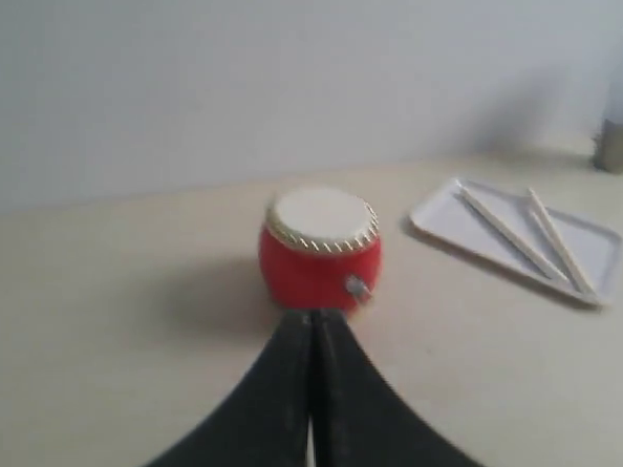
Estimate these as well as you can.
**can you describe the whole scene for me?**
it's a slightly blurry view of a pale beige tabletop against a plain light wall. a red drum with a white top is near the middle, and a shallow white tray with two pale sticks is on the right, with part of a greyish object at the edge behind it. a dark gripper pokes in from the bottom.

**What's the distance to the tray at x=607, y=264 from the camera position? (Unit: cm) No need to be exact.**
around 68 centimetres

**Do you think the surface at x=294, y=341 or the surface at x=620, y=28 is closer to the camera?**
the surface at x=294, y=341

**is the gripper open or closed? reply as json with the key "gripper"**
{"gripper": "closed"}

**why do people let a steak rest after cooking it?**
resting helps the meat hold on to its juices when you cut it.

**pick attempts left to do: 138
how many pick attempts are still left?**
there are 138 pick attempts left.

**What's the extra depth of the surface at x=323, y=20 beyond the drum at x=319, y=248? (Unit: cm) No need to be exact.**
around 14 centimetres

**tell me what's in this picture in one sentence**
a small red drum with a white top sits on a pale tabletop, with a white tray holding two light-coloured sticks off to the right.

